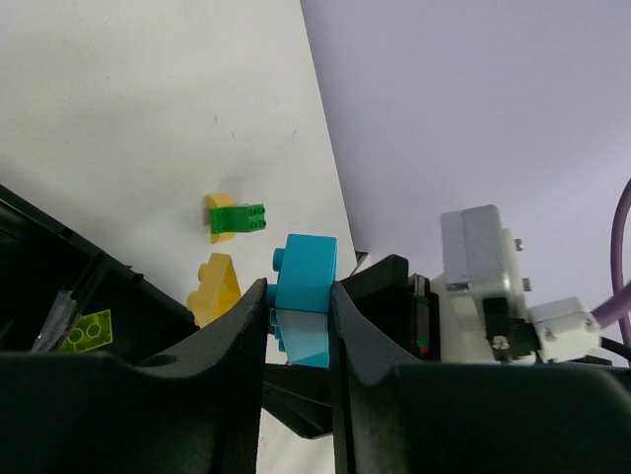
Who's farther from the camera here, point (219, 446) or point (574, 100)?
Point (574, 100).

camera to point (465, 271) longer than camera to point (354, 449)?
Yes.

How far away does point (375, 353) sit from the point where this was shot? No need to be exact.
3 inches.

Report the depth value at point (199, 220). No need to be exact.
19 inches.

